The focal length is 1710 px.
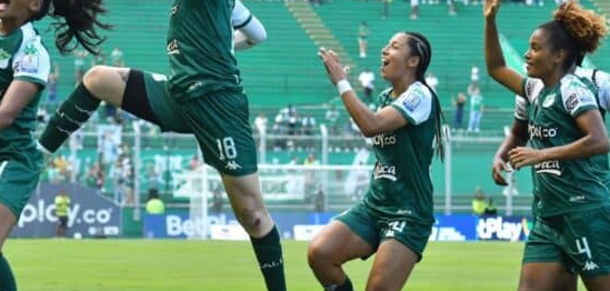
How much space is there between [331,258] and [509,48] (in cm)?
4987

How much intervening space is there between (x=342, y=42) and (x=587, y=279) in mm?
54615

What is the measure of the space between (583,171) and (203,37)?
116 inches

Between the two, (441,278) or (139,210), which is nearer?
(441,278)

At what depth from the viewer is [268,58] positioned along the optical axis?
63.6 m

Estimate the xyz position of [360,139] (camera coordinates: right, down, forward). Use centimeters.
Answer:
(163, -18, 5005)

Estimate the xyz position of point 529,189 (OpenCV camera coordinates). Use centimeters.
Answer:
(665, 130, 5077)

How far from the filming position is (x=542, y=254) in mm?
11354

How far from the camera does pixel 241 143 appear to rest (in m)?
12.5

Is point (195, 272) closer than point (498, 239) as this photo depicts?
Yes

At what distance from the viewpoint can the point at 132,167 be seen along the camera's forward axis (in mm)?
47927

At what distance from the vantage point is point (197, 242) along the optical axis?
43913 millimetres

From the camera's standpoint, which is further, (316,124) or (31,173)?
(316,124)

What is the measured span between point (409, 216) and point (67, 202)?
36787mm

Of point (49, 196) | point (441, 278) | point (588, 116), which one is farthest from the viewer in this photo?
point (49, 196)

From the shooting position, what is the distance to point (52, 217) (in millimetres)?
48744

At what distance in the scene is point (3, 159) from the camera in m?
11.1

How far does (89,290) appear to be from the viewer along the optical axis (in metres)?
22.5

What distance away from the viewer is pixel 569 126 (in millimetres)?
11343

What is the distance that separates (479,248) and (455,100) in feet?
65.7

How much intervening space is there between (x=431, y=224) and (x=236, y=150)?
4.98 feet

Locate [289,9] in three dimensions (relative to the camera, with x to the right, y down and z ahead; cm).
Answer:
(-62, -541, 6788)

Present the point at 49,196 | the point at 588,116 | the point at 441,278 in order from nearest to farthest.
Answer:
1. the point at 588,116
2. the point at 441,278
3. the point at 49,196
